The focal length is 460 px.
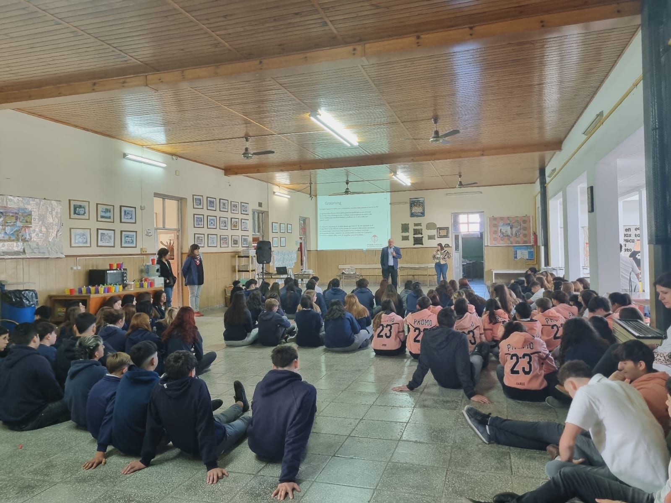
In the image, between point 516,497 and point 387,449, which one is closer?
point 516,497

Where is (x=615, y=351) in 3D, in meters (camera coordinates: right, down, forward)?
(1.71, 0.61, 2.79)

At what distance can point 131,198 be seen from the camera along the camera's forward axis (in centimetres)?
898

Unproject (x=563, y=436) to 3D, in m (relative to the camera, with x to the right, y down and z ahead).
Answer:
(1.14, 0.93, 2.29)

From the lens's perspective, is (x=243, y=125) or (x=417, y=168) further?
(x=417, y=168)

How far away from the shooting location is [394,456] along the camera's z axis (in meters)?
3.04

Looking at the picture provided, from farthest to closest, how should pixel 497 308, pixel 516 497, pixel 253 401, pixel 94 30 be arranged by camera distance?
pixel 497 308 → pixel 94 30 → pixel 253 401 → pixel 516 497

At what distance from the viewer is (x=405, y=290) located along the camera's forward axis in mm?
9469

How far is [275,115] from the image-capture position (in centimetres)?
760

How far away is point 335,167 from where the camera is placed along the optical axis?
11.7m

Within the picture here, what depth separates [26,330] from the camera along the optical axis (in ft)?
11.8

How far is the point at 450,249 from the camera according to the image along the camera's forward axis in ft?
55.9

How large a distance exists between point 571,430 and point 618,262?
5.66 m

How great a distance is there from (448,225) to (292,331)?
37.2 ft

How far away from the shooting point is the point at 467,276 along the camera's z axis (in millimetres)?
19609

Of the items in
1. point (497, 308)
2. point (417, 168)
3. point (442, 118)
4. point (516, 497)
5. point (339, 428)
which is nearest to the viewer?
point (516, 497)

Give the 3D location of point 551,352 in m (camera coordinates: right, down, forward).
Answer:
(2.23, 1.04, 4.72)

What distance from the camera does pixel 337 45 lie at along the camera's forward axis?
16.3 ft

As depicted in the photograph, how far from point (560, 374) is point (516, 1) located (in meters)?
3.42

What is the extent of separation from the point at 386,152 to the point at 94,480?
9.17 metres

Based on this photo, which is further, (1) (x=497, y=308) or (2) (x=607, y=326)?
(1) (x=497, y=308)

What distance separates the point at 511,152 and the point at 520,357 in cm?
755

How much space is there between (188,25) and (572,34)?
3.87 m
